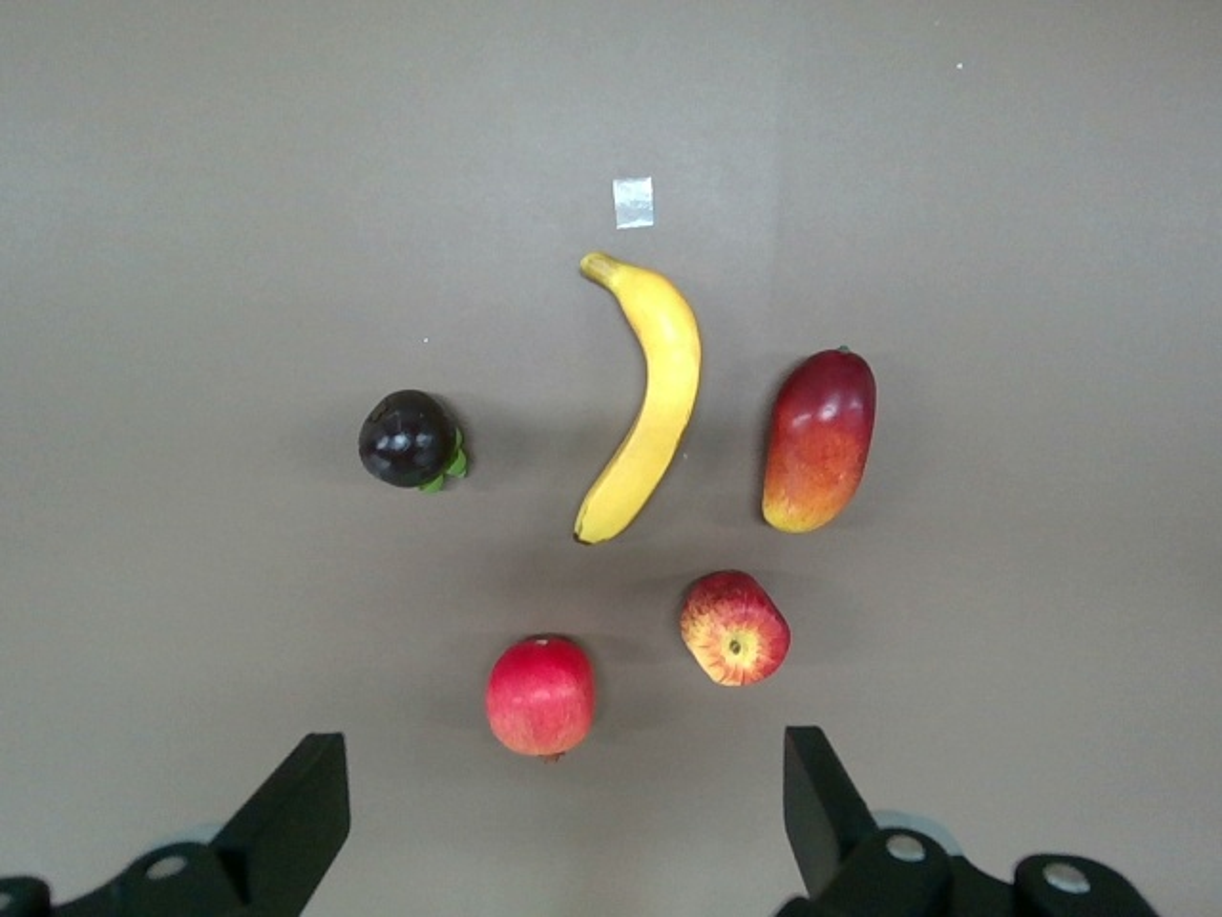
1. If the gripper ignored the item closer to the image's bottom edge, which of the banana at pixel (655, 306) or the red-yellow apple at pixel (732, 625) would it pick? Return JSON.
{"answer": "the banana"}
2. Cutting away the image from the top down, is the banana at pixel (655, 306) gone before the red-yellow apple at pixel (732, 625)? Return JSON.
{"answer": "yes"}
